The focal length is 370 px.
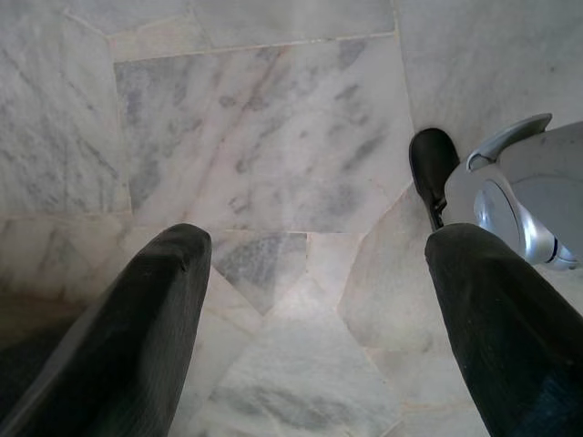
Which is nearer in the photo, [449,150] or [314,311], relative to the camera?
[449,150]

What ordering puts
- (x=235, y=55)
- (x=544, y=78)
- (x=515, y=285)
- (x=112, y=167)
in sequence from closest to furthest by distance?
(x=515, y=285) < (x=544, y=78) < (x=235, y=55) < (x=112, y=167)

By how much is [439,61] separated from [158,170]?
513 millimetres

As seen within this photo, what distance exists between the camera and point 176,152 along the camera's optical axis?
67.4 cm

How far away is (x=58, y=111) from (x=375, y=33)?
23.90 inches

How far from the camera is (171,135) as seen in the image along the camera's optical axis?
0.668 metres

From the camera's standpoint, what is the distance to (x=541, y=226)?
23.6cm

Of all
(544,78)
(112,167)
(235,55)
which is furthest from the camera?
(112,167)

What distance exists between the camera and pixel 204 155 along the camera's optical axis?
26.08 inches

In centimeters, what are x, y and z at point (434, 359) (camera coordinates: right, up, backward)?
(24.7, -24.7, -64.9)

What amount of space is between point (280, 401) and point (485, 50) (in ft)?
2.332

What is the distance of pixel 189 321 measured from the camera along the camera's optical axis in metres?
0.080

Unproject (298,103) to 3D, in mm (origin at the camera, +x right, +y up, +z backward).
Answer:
(7, 190, -606)

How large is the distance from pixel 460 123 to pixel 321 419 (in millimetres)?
599

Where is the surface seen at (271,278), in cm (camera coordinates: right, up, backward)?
(-4.1, -10.9, -68.4)

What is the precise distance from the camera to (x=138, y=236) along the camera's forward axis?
73.6 cm

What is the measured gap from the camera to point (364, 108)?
1.918 ft

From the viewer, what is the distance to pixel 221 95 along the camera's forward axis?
631 millimetres

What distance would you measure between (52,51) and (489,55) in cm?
75.6

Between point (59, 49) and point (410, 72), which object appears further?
point (59, 49)

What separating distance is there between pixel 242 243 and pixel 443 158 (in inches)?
14.54

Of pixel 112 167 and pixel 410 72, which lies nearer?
pixel 410 72

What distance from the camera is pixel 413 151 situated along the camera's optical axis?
574 mm
